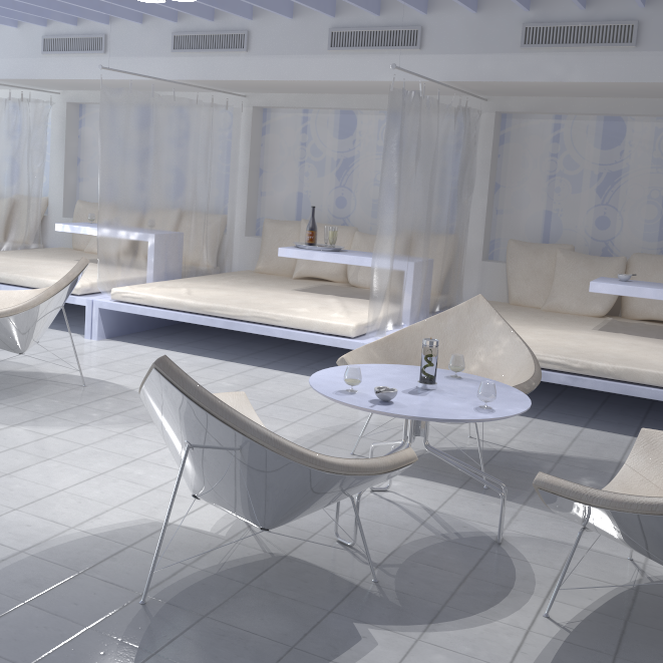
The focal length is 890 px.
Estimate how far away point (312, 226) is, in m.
6.687
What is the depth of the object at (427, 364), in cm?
337.5
